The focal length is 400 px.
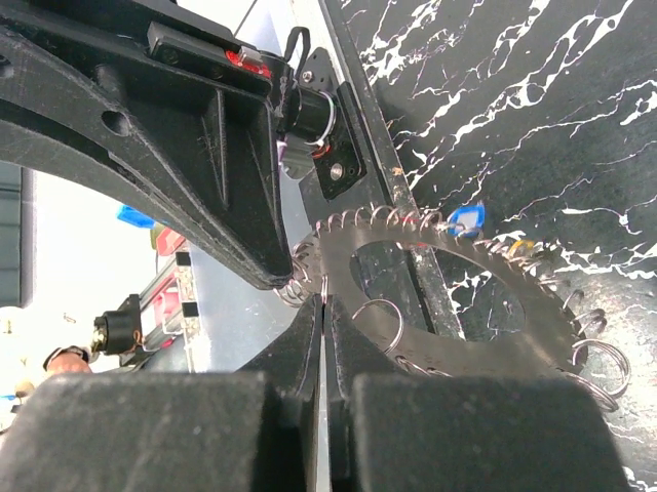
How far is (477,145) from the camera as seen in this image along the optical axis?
354 mm

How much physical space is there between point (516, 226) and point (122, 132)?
0.964 feet

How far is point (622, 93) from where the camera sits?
27.4cm

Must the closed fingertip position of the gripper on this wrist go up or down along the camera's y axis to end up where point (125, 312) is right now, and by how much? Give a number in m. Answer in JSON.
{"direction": "down", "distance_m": 0.131}

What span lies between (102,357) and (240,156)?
1.108 m

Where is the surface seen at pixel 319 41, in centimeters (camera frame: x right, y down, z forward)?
(-1.2, -27.6, 52.8)

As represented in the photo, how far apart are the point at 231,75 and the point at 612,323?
286 mm

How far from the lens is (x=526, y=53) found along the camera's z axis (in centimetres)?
32.4

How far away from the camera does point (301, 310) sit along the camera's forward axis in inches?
4.90

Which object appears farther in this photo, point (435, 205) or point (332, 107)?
point (332, 107)

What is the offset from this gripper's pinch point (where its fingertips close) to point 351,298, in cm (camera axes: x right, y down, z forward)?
(1.1, 0.0, 1.8)

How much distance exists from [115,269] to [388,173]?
165.7 centimetres

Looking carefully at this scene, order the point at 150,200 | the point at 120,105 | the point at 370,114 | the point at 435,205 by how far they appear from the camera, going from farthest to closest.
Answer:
1. the point at 370,114
2. the point at 435,205
3. the point at 150,200
4. the point at 120,105

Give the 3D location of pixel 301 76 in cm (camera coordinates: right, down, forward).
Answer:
(-3.7, -23.3, 53.8)

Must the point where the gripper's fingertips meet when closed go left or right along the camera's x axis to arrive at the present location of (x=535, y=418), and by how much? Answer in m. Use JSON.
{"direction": "right", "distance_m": 0.018}

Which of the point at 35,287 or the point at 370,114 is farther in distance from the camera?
the point at 35,287

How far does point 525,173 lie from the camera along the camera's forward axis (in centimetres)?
32.1

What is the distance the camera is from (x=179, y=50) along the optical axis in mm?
145

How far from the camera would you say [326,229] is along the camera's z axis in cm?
18.3

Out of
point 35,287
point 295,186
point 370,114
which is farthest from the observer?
point 35,287

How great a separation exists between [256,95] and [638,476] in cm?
32.7

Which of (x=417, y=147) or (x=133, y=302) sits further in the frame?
(x=133, y=302)

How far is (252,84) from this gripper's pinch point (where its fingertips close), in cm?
9.6

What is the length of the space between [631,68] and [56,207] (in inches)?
95.12

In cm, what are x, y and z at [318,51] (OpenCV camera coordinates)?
(-1.3, -25.9, 52.2)

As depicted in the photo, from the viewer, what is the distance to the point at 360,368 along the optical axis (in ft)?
0.263

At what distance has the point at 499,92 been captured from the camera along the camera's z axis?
340 millimetres
